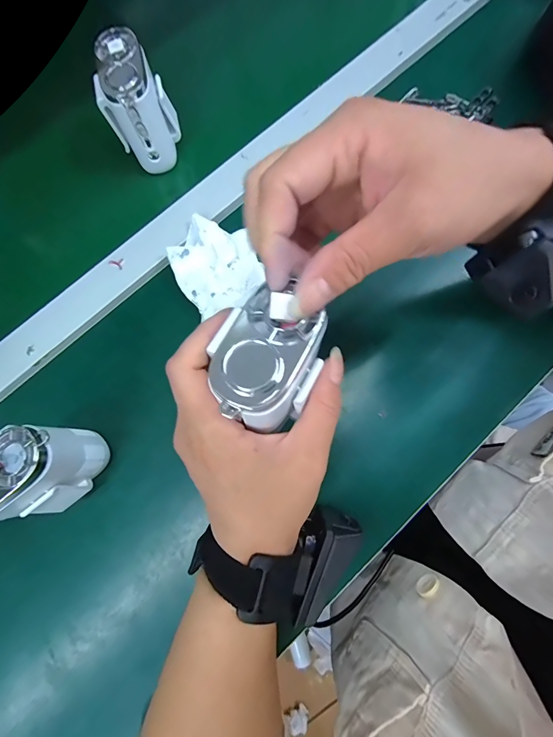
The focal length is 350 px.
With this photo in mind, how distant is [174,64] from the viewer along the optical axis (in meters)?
0.678

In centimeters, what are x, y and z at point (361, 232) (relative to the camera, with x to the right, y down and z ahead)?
(3.4, -5.5, 13.9)

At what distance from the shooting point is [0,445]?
0.681ft

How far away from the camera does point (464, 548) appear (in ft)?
0.712

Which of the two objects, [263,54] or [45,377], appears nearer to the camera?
[45,377]

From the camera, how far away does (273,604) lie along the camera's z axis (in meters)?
0.184

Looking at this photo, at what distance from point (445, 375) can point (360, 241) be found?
0.236 m

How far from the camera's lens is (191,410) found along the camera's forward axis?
0.541 feet

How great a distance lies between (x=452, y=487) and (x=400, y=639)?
0.109 m

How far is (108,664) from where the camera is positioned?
0.250 meters

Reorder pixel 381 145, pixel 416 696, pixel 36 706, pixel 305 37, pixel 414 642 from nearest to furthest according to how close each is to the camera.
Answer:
pixel 381 145, pixel 416 696, pixel 414 642, pixel 36 706, pixel 305 37

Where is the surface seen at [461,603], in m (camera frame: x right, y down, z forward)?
(0.103, 0.131, 0.192)

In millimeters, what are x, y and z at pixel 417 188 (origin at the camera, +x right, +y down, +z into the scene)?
(54, -69, 132)

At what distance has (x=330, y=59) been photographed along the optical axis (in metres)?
0.655

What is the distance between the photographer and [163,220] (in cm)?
32.5

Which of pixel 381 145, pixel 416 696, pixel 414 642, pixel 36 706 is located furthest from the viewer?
pixel 36 706

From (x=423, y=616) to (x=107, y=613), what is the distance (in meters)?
0.221

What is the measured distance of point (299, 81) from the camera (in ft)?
2.296

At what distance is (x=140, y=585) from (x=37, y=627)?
0.084m

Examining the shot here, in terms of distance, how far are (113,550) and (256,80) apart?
33.84 inches

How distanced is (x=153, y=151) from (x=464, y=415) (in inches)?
14.85

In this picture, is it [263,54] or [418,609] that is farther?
[263,54]

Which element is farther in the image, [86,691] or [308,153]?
[86,691]
